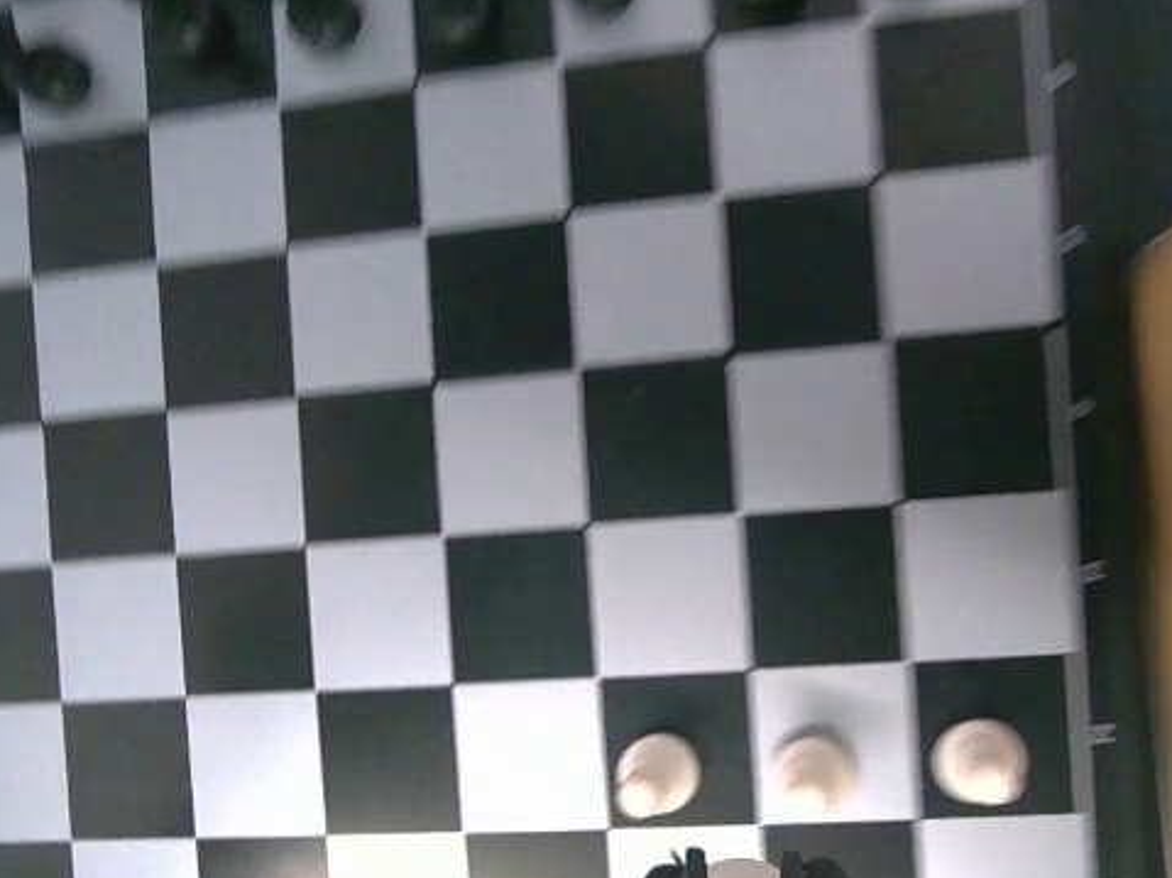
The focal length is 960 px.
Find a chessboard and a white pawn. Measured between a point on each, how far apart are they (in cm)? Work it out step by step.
Chessboard: pixel (444, 424), depth: about 20.0 cm
White pawn: pixel (656, 771), depth: about 18.8 cm
Gap in the image plane: about 8.4 cm
Depth gap = 20.0 - 18.8 = 1.2 cm
Distance = sqrt(gap in the image plane^2 + depth gap^2) = sqrt(8.4^2 + 1.2^2) = 8.5 cm
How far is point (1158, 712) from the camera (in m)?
0.184
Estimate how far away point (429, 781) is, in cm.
20.2
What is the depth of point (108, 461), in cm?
21.1
